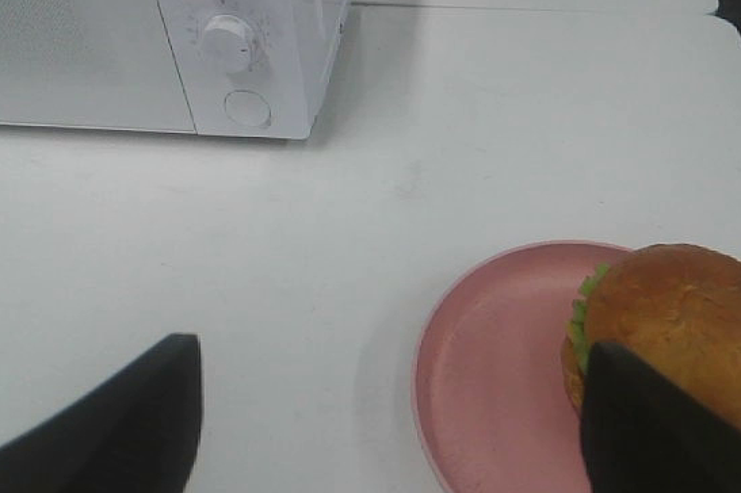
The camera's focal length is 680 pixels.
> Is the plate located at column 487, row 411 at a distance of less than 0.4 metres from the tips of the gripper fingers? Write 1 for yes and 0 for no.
1
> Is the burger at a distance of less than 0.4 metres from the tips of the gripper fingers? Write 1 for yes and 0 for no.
1
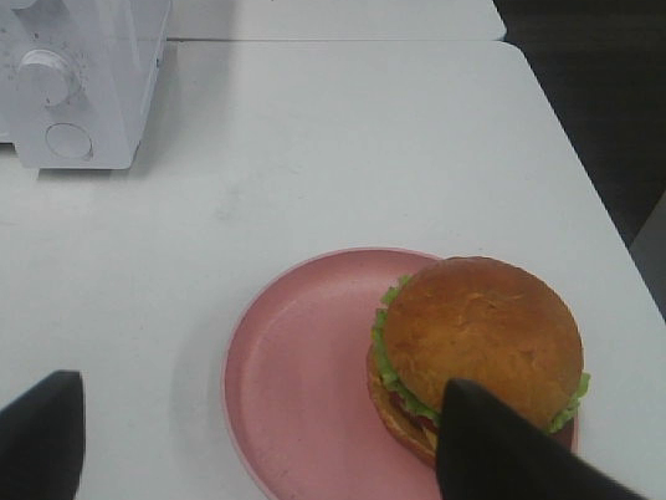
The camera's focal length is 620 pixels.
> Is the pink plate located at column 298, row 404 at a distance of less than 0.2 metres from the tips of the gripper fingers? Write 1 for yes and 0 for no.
0
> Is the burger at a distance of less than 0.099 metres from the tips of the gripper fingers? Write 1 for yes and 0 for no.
0
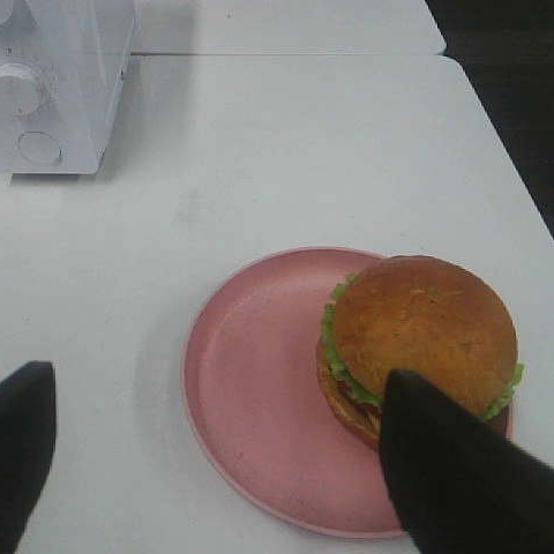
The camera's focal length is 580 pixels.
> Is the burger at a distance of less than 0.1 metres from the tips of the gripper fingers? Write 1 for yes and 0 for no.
0
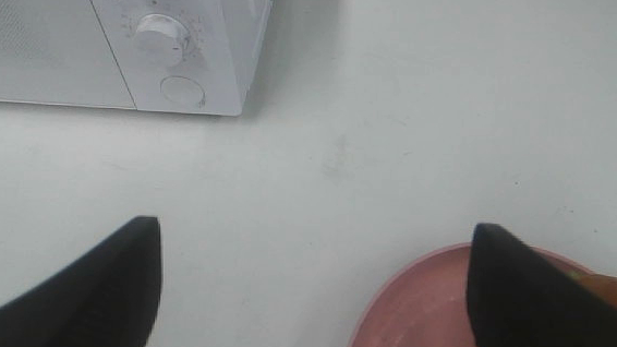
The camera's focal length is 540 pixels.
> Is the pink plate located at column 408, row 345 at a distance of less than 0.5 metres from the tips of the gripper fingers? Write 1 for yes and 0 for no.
1
